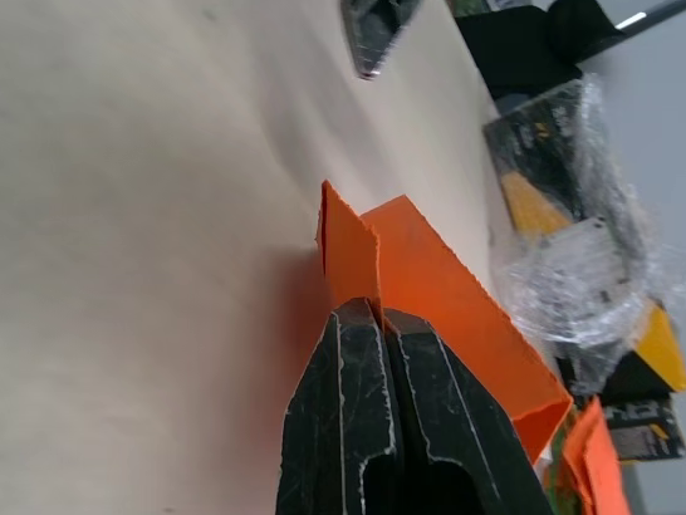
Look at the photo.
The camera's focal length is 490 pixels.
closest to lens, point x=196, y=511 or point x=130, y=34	Point x=196, y=511
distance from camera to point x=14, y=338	97 millimetres
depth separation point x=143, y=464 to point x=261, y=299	51 millimetres
